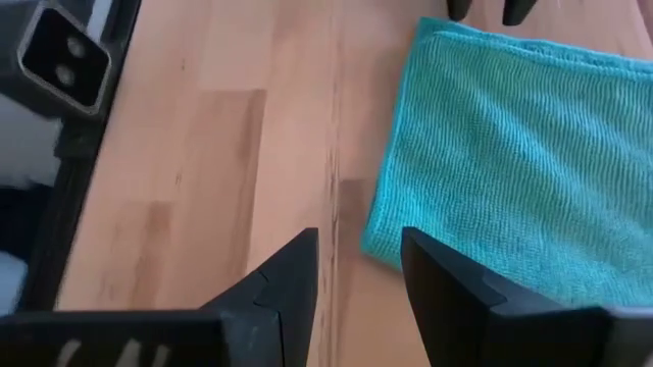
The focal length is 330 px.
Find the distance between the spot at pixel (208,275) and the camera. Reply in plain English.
Judging by eye, the spot at pixel (208,275) is 6.3 in from the camera.
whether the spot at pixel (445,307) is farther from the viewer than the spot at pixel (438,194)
no
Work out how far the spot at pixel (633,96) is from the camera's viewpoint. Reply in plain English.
The camera depth at the spot at pixel (633,96) is 6.7 in.
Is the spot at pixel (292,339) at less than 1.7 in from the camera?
no
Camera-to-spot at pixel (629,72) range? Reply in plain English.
In this image, the depth of the spot at pixel (629,72) is roughly 6.8 in.
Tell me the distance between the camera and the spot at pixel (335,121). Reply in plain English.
The spot at pixel (335,121) has a depth from the camera of 7.1 in.
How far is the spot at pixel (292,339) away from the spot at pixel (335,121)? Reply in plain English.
Taking depth into account, the spot at pixel (292,339) and the spot at pixel (335,121) are 5.2 in apart.
